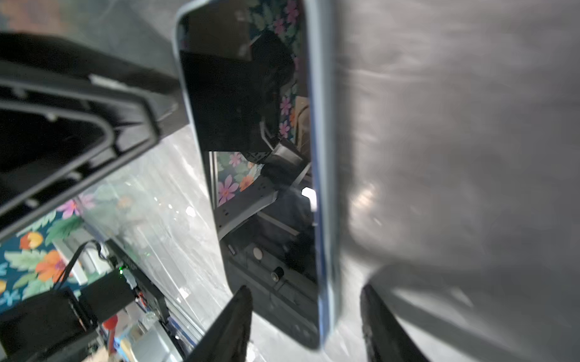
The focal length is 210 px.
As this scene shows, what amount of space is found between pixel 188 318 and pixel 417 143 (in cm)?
35.1

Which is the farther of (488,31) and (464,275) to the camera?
(464,275)

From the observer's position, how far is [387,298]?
0.299ft

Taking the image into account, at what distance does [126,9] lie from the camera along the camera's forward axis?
4.92 inches

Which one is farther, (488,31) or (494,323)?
(494,323)

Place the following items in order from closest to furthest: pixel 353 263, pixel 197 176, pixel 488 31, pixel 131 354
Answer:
pixel 488 31, pixel 353 263, pixel 197 176, pixel 131 354

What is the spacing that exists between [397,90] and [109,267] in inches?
23.07

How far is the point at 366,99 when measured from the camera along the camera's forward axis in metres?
0.066

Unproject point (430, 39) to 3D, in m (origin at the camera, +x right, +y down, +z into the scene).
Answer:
(0.036, -0.034, 0.052)

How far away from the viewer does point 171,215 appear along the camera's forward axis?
0.661ft

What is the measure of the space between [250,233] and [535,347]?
0.361ft

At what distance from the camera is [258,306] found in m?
0.115

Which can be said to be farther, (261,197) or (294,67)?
(261,197)

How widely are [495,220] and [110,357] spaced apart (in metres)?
0.517

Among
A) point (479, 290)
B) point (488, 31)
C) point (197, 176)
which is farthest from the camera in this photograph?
point (197, 176)

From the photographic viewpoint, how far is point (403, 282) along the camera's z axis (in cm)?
8.4

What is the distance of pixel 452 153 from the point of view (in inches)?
2.30

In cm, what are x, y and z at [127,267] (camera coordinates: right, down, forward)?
(-28.3, 14.1, 39.0)

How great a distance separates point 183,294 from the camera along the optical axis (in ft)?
0.913

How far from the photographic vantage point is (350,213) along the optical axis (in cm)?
8.7

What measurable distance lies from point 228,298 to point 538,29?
8.96 inches

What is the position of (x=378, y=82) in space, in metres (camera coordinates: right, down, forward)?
(0.027, -0.028, 0.062)

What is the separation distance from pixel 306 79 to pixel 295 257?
7.0cm
